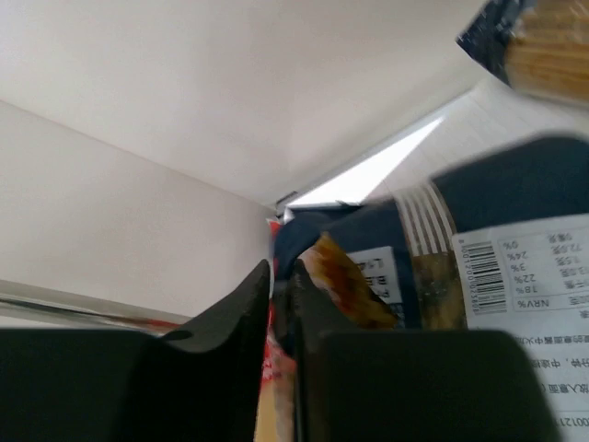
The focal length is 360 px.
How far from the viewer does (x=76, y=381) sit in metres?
0.031

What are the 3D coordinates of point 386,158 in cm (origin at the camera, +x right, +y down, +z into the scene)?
(9.6, -6.9, 37.8)

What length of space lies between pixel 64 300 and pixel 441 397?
0.308 metres

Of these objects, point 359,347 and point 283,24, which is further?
point 283,24

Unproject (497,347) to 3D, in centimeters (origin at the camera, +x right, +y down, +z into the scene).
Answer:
(1.9, 1.1, 3.3)

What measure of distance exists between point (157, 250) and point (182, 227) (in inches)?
1.77

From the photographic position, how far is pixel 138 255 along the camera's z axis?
436mm

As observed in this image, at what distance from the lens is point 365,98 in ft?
1.212

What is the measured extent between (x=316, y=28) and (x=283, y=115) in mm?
108

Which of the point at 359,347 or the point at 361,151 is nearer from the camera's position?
the point at 359,347

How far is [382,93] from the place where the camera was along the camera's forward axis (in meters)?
0.362

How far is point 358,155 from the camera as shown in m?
0.442

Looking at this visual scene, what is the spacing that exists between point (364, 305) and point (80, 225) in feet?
1.266

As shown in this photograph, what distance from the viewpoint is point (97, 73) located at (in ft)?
1.148

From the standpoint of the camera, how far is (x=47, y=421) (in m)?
0.029

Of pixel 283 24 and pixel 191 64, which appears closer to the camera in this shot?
pixel 283 24

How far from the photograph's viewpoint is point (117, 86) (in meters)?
0.363
